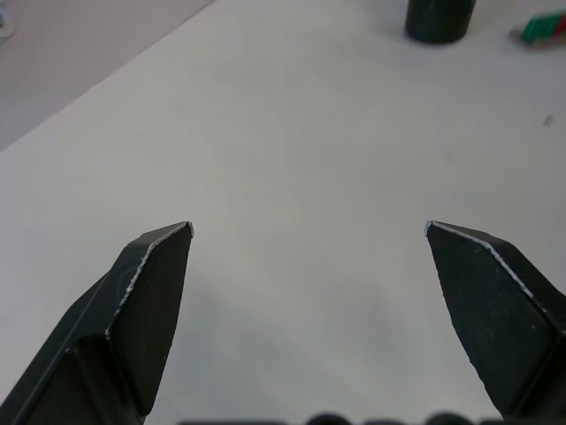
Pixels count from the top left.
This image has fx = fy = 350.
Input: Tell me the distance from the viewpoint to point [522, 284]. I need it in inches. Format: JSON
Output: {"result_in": 2.6}
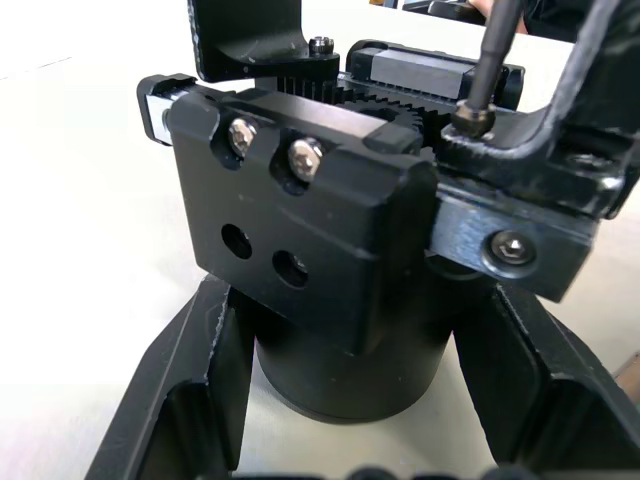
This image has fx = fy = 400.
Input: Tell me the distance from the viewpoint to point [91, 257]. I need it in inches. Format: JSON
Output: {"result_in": 4.5}
